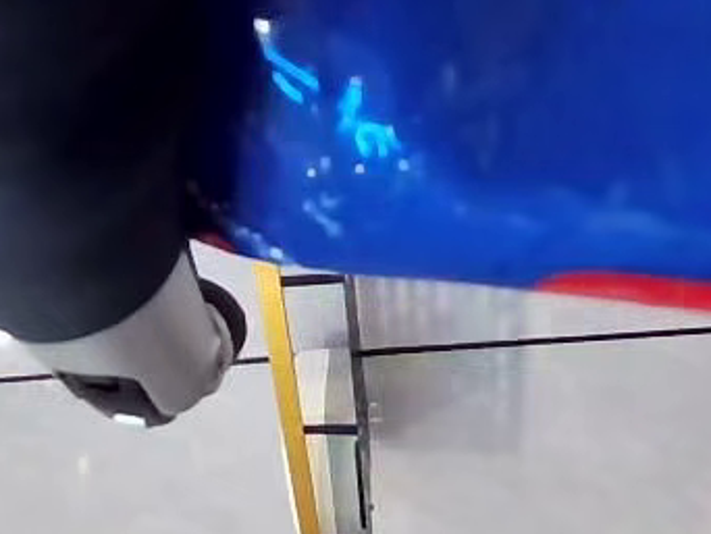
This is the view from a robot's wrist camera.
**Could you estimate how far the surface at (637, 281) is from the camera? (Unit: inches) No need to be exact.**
4 in.

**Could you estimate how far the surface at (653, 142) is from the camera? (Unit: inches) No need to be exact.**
3 in.

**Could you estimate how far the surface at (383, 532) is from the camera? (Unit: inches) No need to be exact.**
23 in.

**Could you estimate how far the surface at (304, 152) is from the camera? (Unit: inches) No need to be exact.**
3 in.

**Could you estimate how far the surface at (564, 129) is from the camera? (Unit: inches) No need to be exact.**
3 in.

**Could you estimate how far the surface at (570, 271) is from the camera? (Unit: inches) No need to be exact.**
4 in.

